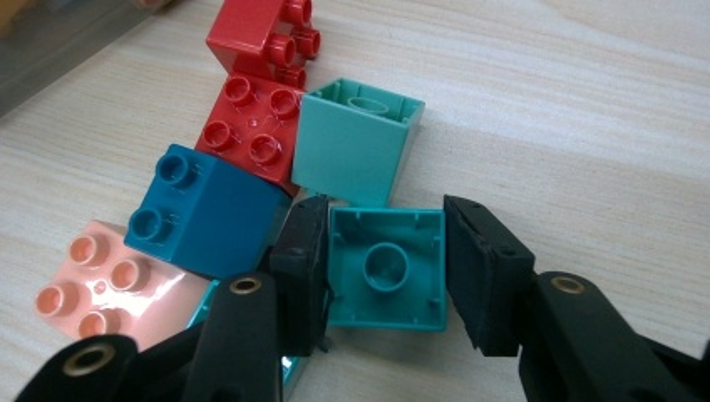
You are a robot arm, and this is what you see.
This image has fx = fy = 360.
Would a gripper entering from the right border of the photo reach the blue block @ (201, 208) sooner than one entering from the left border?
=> no
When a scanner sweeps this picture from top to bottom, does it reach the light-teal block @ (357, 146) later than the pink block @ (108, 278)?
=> no
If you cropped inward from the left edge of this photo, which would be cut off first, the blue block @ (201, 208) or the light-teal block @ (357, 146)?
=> the blue block
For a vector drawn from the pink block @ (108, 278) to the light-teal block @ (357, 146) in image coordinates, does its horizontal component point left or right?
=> right
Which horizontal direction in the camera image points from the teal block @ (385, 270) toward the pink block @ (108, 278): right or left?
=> left
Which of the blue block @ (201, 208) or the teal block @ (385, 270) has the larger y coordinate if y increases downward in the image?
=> the teal block
